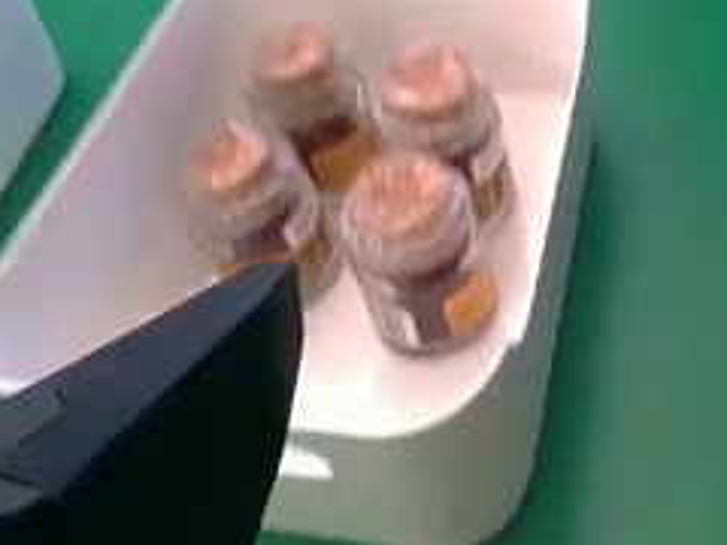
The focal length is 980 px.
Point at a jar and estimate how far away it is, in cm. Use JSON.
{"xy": [413, 252], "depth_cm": 27.5}
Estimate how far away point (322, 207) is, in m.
0.345
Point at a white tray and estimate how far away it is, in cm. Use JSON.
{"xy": [413, 428], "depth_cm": 20.4}
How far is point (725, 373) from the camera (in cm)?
29.0
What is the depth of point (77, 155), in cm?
28.4
